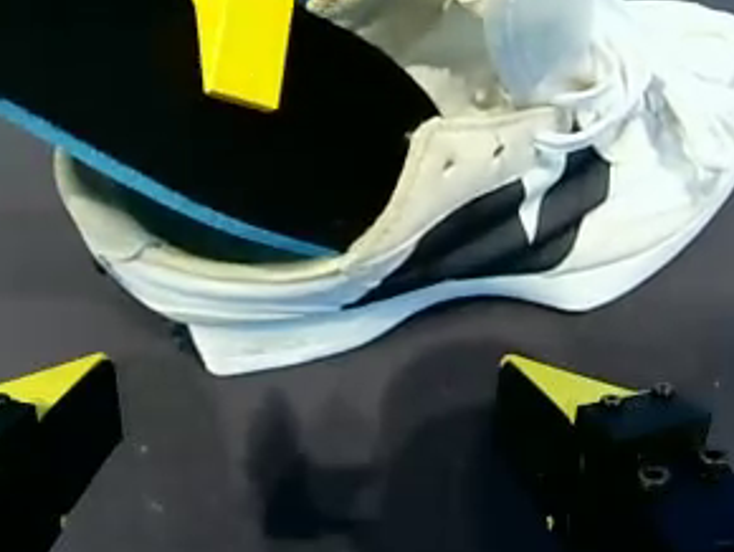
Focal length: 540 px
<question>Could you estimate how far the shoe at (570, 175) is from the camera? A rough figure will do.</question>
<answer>0.16 m</answer>
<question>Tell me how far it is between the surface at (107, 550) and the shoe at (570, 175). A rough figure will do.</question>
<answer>0.25 m</answer>
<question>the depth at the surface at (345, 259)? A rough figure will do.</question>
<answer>0.14 m</answer>
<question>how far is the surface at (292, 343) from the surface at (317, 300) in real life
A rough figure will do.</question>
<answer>0.05 m</answer>
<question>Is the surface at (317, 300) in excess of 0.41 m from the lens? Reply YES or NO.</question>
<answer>NO</answer>
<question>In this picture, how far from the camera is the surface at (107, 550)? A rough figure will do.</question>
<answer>0.20 m</answer>
